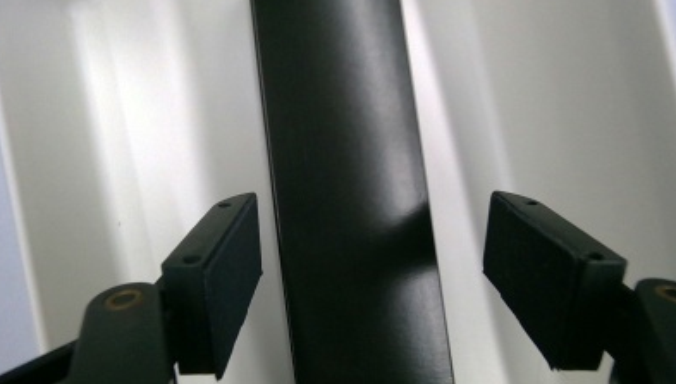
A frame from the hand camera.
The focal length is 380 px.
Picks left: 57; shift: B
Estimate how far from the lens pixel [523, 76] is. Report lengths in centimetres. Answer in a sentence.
From the lens, pixel [523, 76] is about 17.1 cm away.
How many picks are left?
57 picks
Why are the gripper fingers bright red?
They're black, not red.
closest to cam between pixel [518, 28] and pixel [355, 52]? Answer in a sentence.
Comparing pixel [518, 28] with pixel [355, 52], the nearer to the camera is pixel [355, 52].
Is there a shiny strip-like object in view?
Yes, there is a long, shiny strip-like object in view.
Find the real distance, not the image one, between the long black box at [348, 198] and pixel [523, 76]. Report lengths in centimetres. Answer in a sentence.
Pixel [523, 76] lies at a distance from the long black box at [348, 198] of about 11.6 cm.
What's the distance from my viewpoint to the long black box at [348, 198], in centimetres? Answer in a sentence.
The distance between the camera and the long black box at [348, 198] comes out to 11.2 cm.
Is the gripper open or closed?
The gripper is open.
